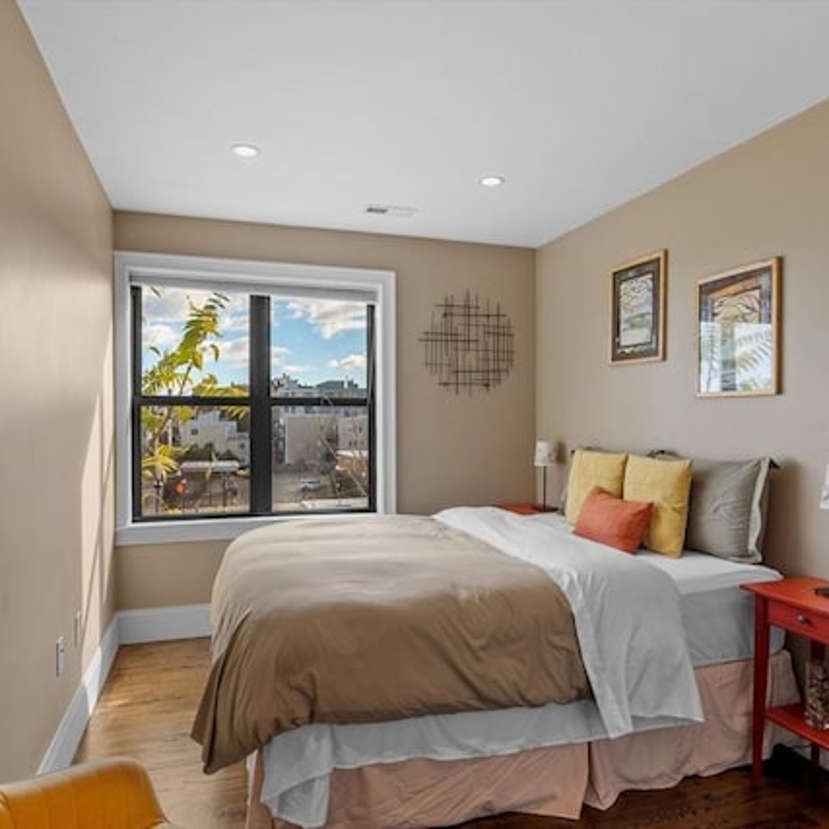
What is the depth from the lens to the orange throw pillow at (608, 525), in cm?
305.5
